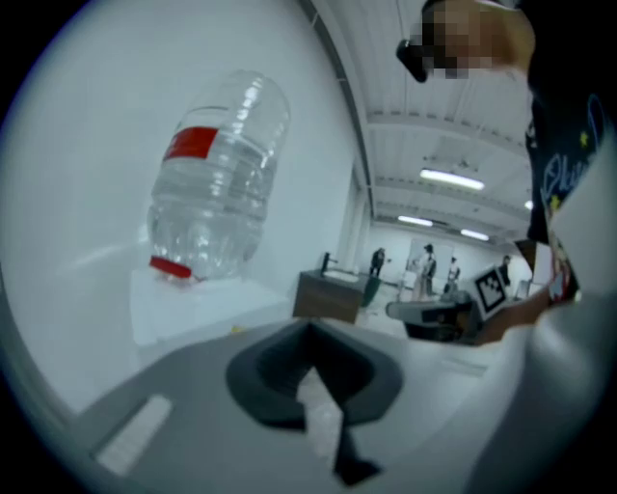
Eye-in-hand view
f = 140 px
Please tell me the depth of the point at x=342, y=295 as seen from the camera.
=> ~38.1 in.
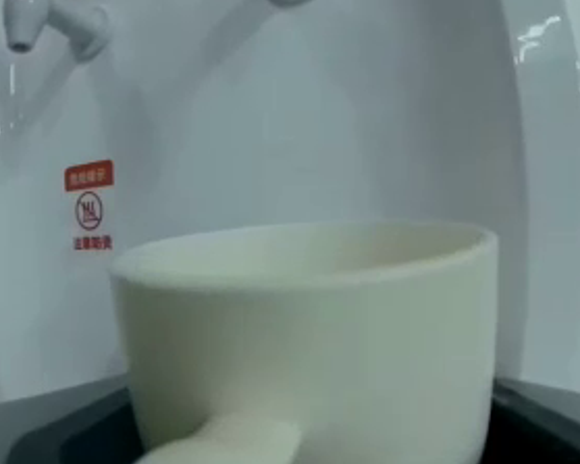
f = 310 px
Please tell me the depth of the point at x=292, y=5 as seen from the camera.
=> ~4.2 in.
